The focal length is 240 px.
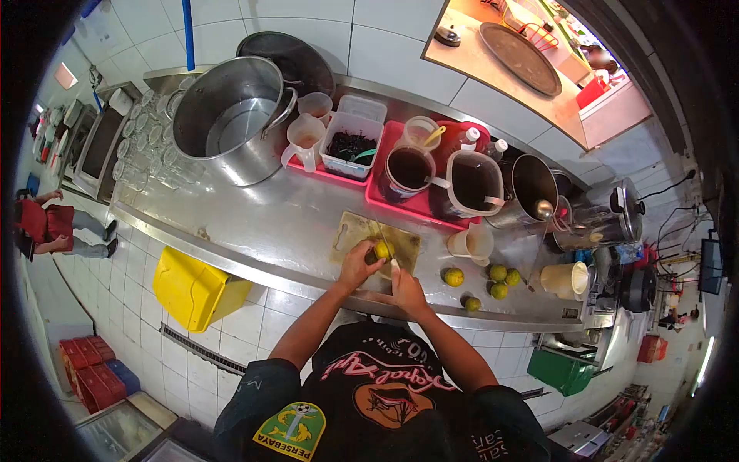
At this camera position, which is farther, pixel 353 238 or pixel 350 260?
pixel 353 238

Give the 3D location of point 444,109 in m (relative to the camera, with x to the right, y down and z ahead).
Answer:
(0.206, -0.344, 0.627)

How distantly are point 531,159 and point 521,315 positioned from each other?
552 millimetres

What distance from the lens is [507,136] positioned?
637mm

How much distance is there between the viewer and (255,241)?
635 mm

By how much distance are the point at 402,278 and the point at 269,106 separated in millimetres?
644

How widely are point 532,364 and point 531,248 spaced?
5.068ft

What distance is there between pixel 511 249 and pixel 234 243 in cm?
92.4

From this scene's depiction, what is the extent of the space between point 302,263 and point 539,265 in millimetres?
842

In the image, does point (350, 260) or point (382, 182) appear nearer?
point (350, 260)

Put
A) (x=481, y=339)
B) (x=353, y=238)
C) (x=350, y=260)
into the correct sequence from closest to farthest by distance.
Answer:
(x=350, y=260), (x=353, y=238), (x=481, y=339)

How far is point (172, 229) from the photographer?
0.582 metres

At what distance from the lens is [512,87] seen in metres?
0.486

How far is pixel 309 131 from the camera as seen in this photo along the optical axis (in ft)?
1.927

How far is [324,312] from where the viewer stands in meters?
0.483

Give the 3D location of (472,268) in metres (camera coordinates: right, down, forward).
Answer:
(0.326, 0.146, 0.736)

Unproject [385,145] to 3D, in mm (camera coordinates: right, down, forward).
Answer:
(32, -242, 695)

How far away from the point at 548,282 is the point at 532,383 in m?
1.698

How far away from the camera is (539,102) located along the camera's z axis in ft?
1.627

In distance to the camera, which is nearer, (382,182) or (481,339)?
(382,182)

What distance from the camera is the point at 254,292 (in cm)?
134.1

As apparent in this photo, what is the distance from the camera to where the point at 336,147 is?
659mm

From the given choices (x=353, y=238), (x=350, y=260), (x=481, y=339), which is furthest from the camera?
(x=481, y=339)
